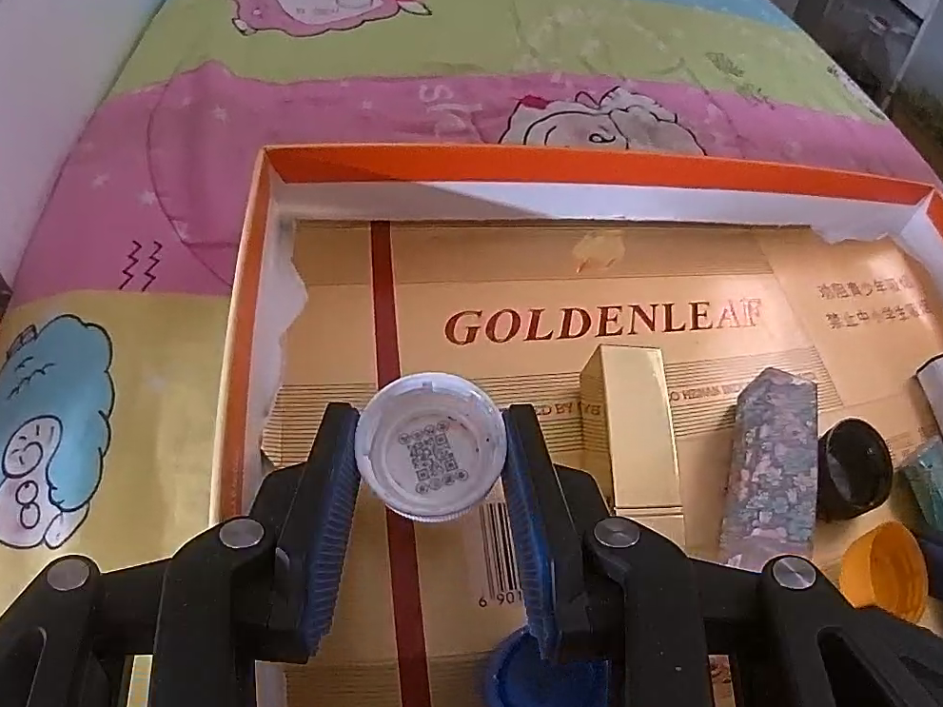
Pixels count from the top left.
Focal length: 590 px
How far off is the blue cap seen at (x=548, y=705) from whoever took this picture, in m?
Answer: 0.099 m or so.
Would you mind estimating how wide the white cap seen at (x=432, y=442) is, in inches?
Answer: 1.3 in, roughly.
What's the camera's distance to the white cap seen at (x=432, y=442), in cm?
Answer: It's 12.2 cm away.
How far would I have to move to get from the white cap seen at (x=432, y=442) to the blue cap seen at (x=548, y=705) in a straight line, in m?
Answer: roughly 0.066 m
